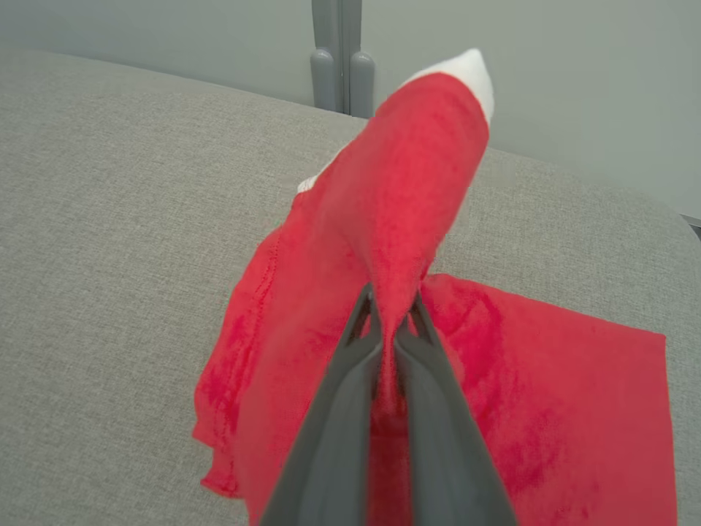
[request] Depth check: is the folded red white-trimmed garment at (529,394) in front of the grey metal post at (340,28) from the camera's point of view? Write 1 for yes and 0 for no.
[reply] 1
